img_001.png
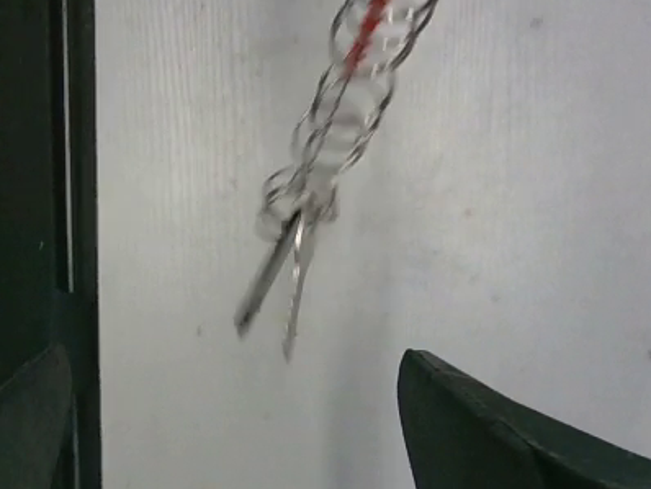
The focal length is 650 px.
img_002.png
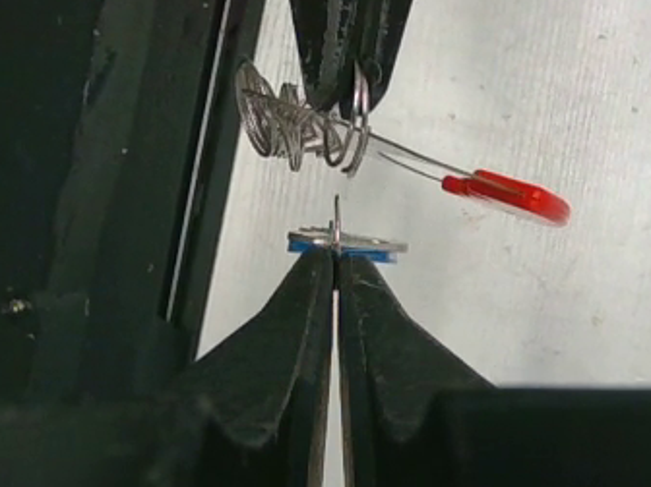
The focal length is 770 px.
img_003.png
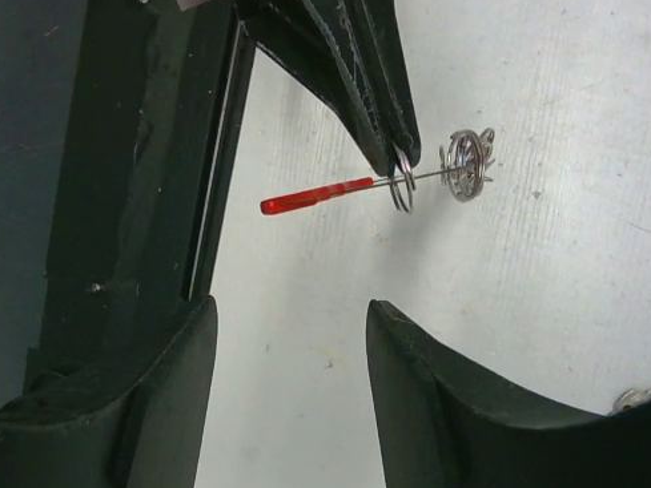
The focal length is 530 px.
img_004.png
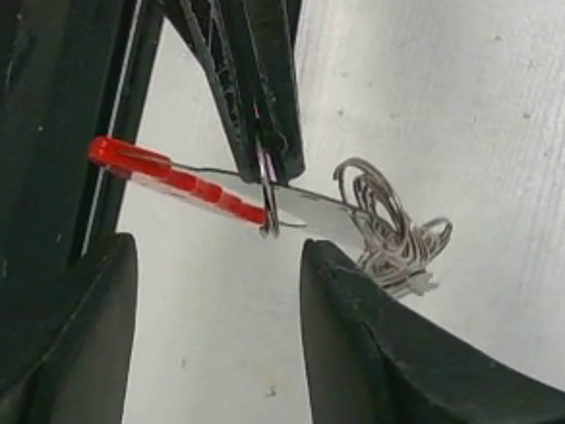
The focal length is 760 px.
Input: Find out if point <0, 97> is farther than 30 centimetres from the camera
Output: yes
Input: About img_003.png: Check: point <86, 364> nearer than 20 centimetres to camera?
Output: no
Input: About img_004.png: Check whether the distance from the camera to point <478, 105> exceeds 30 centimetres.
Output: yes
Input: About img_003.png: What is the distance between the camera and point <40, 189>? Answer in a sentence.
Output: The camera is 45.1 centimetres from point <40, 189>.
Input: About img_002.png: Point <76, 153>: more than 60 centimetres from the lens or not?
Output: no
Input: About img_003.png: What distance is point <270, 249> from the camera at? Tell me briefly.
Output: Maybe 40.6 centimetres.
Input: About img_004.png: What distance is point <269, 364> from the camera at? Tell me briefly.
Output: 40.6 centimetres from the camera.
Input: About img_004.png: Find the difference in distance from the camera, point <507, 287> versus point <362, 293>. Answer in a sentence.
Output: Depth difference is 26.4 centimetres.
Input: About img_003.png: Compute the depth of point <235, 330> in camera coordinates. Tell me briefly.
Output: Roughly 41.3 centimetres.
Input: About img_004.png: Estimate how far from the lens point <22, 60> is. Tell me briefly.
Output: Somewhere near 43.3 centimetres.
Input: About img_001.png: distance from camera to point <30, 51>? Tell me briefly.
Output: Maybe 33.9 centimetres.
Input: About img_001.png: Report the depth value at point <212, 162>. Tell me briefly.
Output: Close to 33.5 centimetres.
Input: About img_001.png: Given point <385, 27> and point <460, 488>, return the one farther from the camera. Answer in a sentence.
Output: Point <385, 27>, it's more distant.
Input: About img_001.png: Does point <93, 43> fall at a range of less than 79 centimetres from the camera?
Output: yes
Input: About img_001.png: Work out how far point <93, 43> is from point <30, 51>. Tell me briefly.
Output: 3.6 centimetres or so.
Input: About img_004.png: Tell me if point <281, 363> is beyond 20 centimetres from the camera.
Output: yes
